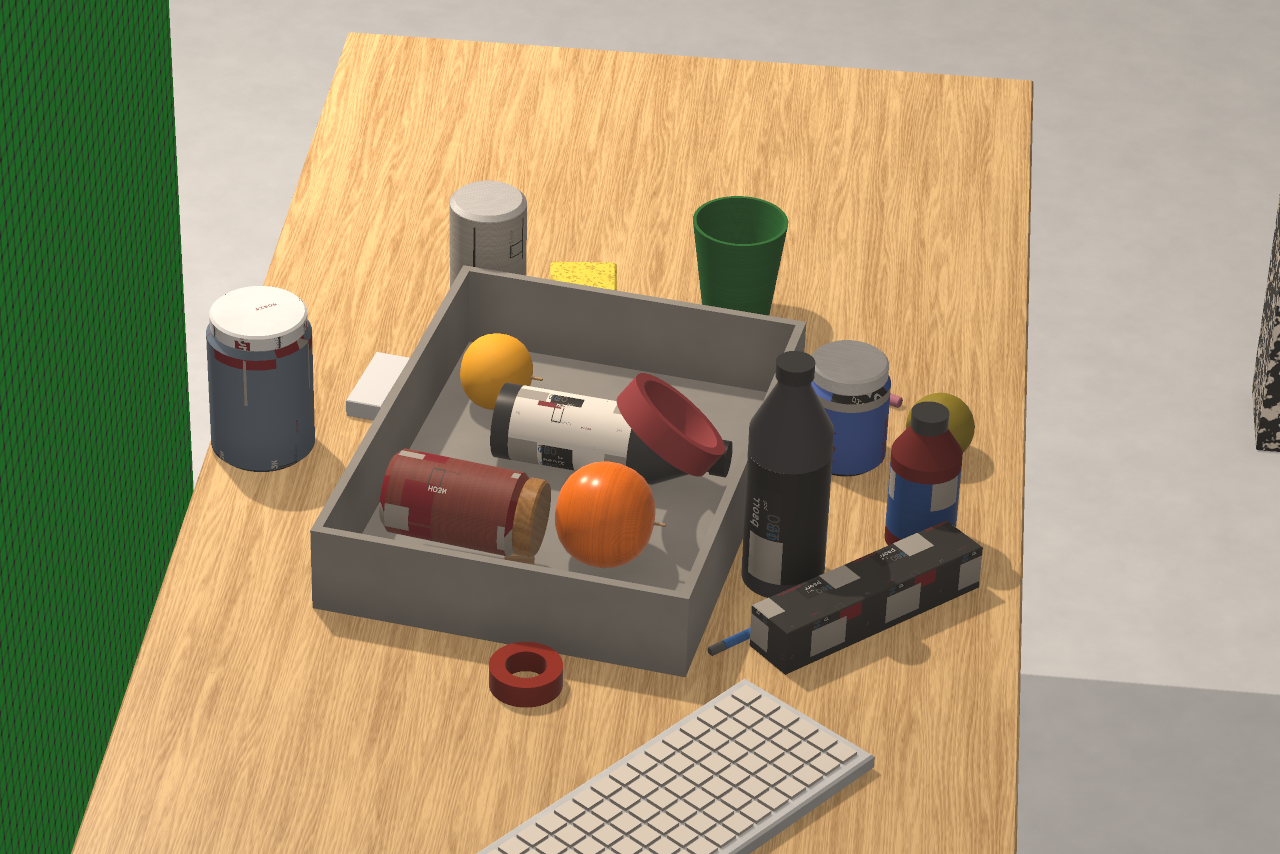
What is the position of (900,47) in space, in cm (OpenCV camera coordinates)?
(36.3, -52.9, 521.2)

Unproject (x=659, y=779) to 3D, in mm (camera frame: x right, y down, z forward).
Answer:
(14, 257, 2724)

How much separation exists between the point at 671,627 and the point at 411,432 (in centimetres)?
36.4

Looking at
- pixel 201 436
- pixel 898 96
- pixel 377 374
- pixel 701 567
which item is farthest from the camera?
pixel 201 436

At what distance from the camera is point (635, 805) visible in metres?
2.704

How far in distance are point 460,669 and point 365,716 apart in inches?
3.57

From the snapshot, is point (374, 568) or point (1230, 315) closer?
point (374, 568)

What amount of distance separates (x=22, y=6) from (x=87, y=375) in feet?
1.539

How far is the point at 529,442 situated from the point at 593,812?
0.436 metres

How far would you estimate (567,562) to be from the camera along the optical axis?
2.962 meters

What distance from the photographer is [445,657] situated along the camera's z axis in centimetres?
286.3

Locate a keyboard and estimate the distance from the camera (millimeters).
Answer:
(701,785), 2724 millimeters

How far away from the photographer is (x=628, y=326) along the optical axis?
124.72 inches

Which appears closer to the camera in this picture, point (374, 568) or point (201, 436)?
point (374, 568)

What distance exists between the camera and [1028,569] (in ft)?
13.831

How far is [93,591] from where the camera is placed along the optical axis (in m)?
3.547

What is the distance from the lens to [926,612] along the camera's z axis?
2926 millimetres

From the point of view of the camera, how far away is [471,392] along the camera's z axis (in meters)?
3.108
